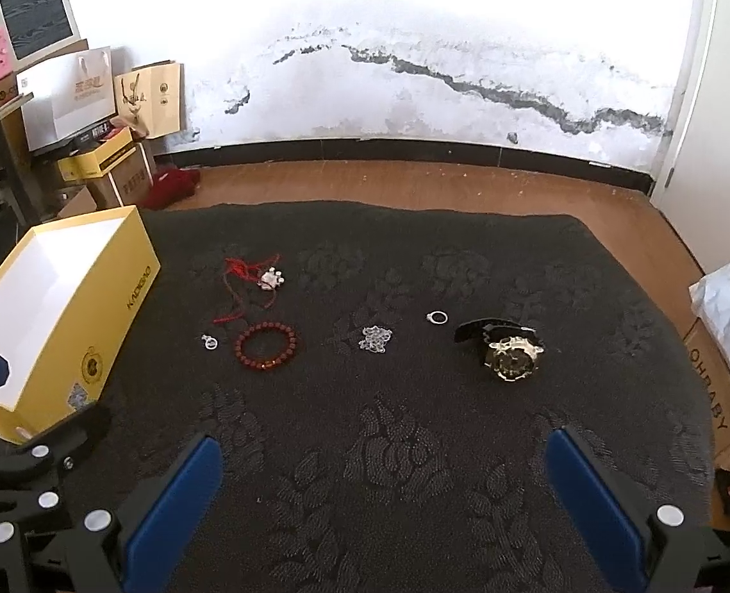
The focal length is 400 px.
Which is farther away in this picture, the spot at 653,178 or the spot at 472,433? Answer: The spot at 653,178
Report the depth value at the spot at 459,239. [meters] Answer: 0.531 m
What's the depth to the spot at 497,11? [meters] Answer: 1.171 m
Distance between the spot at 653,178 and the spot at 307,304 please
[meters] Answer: 1.891 m
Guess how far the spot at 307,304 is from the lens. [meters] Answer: 0.451 m
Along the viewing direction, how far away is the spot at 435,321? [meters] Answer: 0.421 m
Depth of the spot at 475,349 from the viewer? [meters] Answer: 0.394 m
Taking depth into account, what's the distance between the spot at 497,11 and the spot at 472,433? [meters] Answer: 1.562 m
